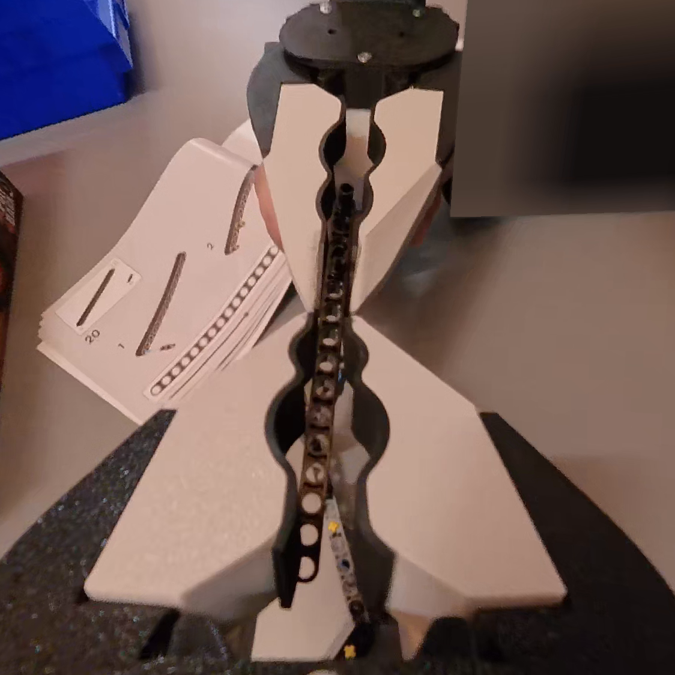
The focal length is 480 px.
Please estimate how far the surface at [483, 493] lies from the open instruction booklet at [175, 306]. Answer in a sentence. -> The vector from the surface at [483, 493] to the open instruction booklet at [175, 306] has a length of 275 mm.
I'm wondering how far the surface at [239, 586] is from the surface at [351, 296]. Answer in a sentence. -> The surface at [351, 296] and the surface at [239, 586] sit about 106 mm from each other.
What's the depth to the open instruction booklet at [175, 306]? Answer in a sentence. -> The open instruction booklet at [175, 306] has a depth from the camera of 316 mm.
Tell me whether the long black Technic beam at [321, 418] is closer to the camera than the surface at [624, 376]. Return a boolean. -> True
